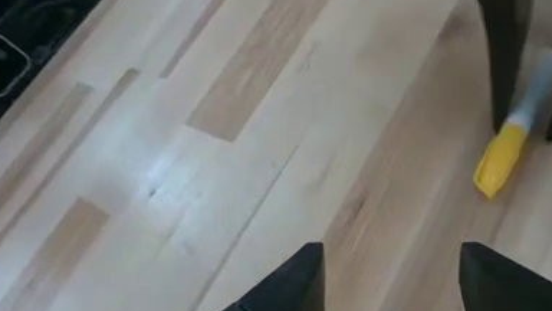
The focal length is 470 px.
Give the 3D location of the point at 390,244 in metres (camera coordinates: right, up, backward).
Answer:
(0.055, -0.042, -0.218)

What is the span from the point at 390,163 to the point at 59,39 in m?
0.333

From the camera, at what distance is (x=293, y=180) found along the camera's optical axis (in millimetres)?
261

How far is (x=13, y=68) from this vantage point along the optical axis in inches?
16.32

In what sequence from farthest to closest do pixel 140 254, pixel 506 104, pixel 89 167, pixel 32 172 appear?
pixel 32 172 > pixel 89 167 > pixel 140 254 > pixel 506 104

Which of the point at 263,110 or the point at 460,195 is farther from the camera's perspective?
the point at 263,110

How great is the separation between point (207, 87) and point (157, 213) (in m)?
0.093

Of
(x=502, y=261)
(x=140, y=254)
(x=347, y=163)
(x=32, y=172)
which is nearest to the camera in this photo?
(x=502, y=261)

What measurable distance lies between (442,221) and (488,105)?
0.222 feet

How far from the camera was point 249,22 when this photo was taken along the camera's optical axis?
1.140 feet

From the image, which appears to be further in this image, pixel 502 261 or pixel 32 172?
pixel 32 172

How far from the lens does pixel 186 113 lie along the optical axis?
327 mm

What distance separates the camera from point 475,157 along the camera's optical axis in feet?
0.720

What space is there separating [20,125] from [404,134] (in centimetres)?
31.0

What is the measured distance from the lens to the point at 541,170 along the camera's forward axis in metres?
0.202

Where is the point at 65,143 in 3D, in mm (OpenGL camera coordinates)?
(-150, 8, -365)

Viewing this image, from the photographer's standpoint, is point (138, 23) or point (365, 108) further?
point (138, 23)

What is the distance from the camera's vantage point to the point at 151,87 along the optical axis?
357 mm

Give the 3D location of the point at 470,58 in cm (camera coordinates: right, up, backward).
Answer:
(10.8, 5.4, -25.0)

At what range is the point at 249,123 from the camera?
297 millimetres

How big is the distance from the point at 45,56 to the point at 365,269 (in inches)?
13.61

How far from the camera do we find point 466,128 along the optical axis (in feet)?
0.753

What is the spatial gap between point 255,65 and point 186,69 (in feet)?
0.187
